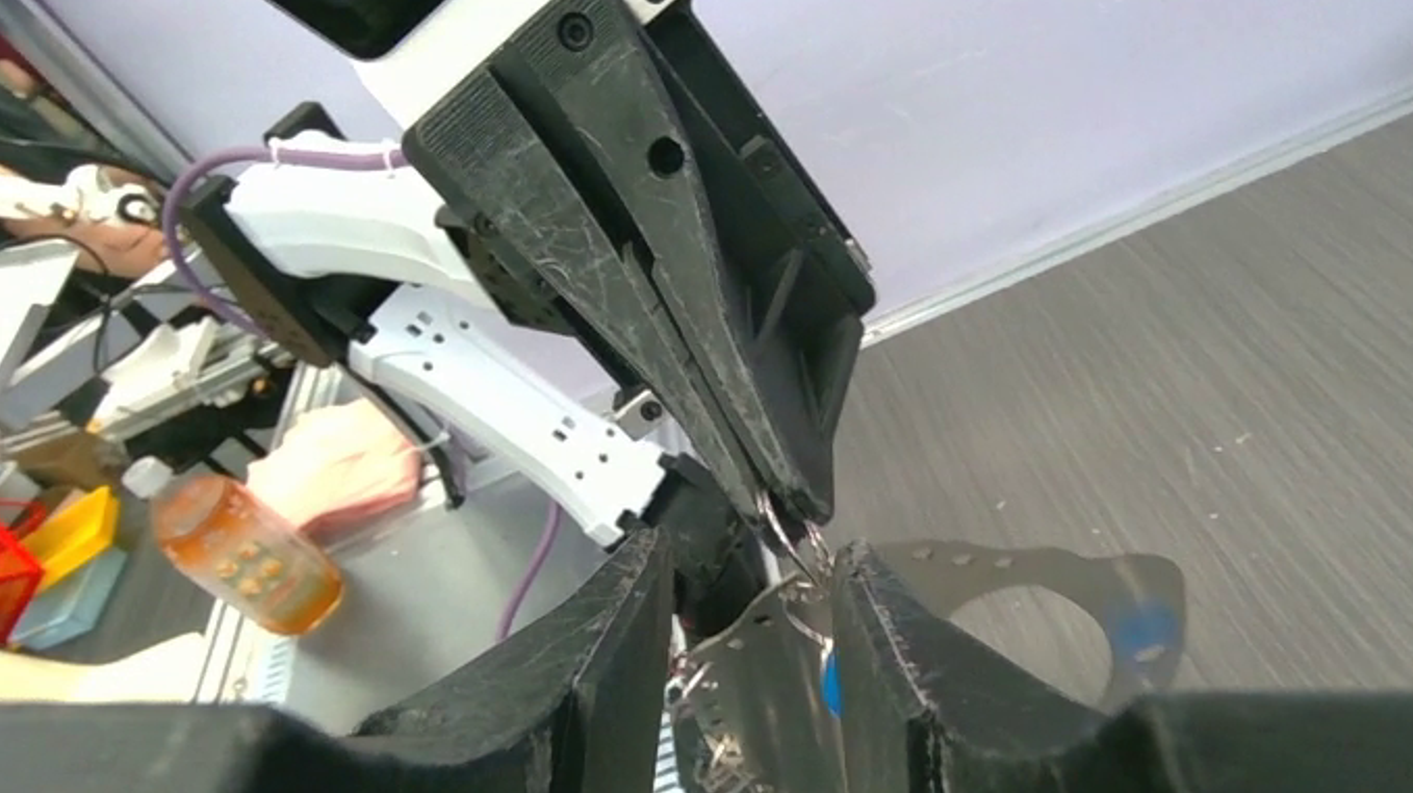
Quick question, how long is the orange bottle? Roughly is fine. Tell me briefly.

Judging from the image, the orange bottle is about 20 cm long.

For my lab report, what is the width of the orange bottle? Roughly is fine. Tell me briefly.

The true width of the orange bottle is 8 cm.

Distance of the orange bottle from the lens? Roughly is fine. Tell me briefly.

The orange bottle appears at a camera distance of 76 cm.

